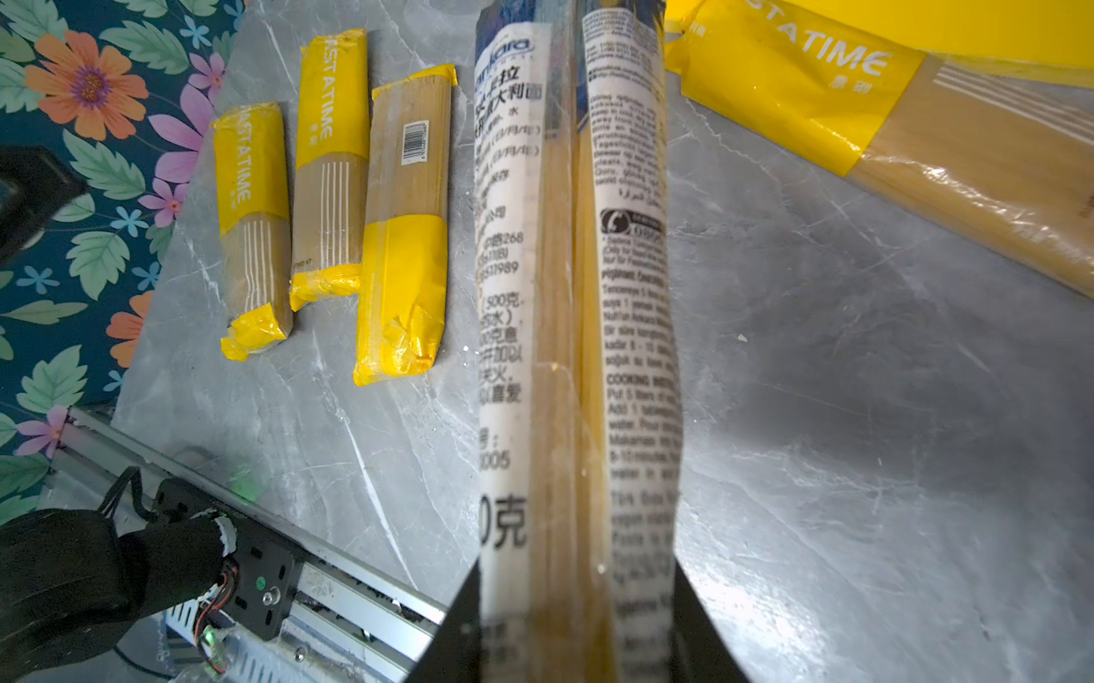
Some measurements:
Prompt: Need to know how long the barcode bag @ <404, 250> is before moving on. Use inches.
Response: 10.4

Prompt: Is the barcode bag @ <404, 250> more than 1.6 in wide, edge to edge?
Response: yep

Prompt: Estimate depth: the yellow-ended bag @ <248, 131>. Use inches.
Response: 16.2

